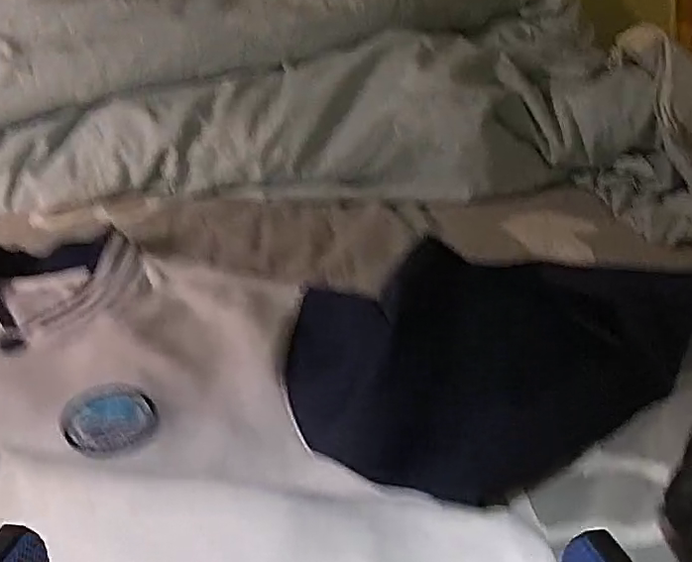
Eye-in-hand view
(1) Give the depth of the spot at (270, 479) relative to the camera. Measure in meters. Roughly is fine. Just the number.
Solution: 0.31
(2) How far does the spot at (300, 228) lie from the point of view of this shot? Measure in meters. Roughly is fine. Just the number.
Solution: 0.60
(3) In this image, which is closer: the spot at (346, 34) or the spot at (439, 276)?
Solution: spot at (439, 276)
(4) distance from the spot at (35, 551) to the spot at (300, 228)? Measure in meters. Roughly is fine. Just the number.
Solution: 0.52
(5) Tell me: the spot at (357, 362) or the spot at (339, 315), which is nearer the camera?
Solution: spot at (357, 362)
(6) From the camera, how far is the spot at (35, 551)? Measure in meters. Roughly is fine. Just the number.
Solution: 0.09
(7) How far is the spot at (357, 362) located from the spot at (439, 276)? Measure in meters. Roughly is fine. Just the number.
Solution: 0.10
